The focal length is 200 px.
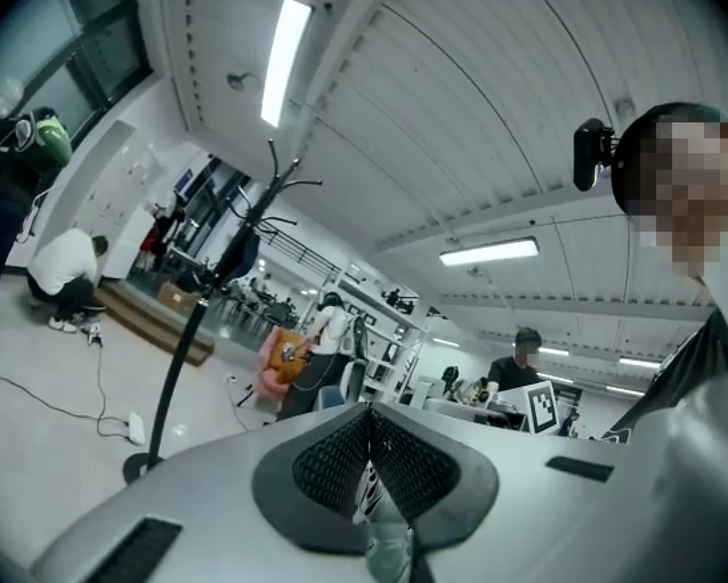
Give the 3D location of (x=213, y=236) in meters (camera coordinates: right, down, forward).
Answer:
(-5.070, -1.920, 5.825)

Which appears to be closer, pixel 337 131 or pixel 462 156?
pixel 462 156

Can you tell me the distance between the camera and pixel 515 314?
126.29 inches

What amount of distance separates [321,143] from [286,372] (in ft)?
8.49

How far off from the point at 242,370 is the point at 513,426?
312.3cm

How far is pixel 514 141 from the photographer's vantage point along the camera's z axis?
1115 mm

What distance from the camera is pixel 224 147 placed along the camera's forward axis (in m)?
2.48

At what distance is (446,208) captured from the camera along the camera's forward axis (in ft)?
7.02

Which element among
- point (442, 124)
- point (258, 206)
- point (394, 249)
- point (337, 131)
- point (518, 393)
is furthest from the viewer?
point (394, 249)

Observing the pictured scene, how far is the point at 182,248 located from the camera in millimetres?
4618

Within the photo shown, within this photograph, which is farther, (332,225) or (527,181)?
(332,225)

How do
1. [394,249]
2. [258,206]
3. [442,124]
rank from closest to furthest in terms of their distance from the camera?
[258,206] < [442,124] < [394,249]

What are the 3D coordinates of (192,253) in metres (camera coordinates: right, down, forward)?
(-5.448, -1.269, 5.263)

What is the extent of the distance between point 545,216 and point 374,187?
1.88 m

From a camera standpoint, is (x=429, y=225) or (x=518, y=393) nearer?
(x=518, y=393)

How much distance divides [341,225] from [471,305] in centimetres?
294.9

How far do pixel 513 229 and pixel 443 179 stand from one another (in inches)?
36.71

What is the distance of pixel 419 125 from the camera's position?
1.41 m

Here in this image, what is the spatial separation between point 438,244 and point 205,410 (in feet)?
10.92

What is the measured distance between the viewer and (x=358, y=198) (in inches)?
108.08

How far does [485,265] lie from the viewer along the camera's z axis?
8.744ft

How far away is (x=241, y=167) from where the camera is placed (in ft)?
8.77

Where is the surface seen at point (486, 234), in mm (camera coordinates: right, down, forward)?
(1449, -688, 2139)
